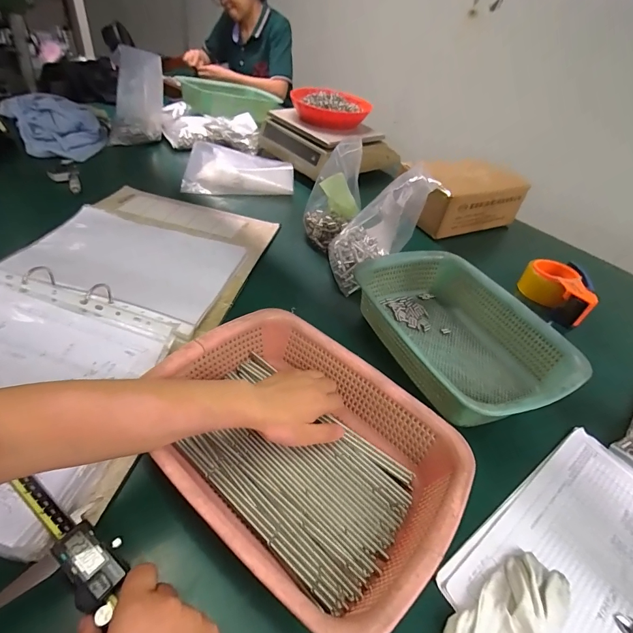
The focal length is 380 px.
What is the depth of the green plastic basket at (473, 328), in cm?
54.8
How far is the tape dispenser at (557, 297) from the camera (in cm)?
70.0
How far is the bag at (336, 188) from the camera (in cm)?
72.6
